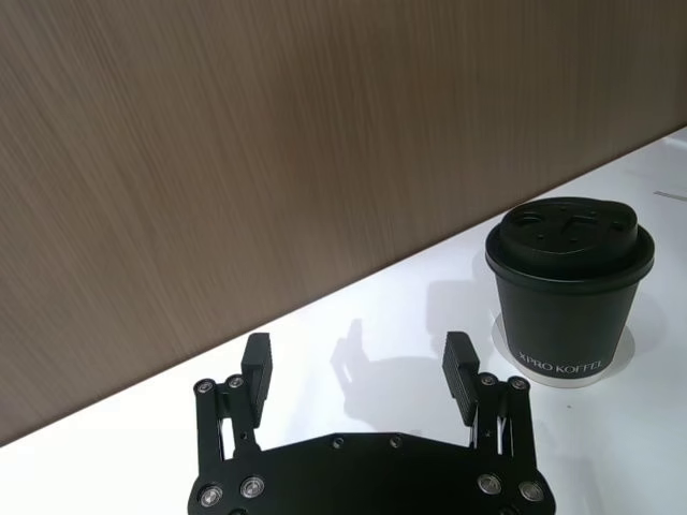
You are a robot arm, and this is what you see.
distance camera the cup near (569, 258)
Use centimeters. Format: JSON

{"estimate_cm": 21.4}

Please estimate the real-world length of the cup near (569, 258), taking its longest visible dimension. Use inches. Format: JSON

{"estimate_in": 4.7}

